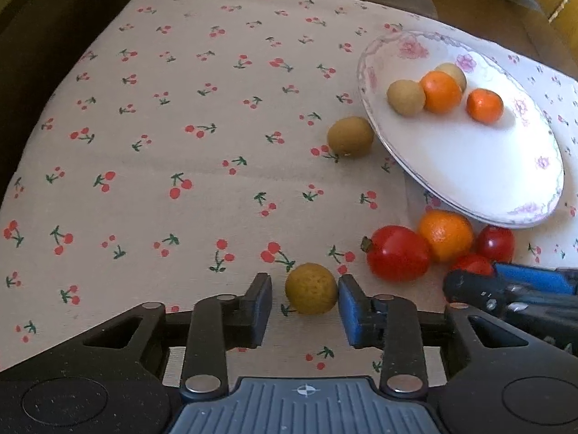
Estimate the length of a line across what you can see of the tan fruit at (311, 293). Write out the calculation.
Actual size ≈ 2.3 cm
Endpoints: (311, 263), (311, 314)
Size in the image = 314 − 263 = 51 px
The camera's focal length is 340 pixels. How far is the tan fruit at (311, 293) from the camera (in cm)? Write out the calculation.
Depth = focal length × actual size ÷ size in the image = 340 × 2.3 ÷ 51 = 15.3 cm
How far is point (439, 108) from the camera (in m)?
0.237
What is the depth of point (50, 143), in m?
0.175
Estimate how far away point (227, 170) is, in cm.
19.7
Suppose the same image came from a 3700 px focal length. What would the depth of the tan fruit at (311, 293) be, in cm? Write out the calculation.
Depth = focal length × actual size ÷ size in the image = 3700 × 2.3 ÷ 51 = 166.9 cm
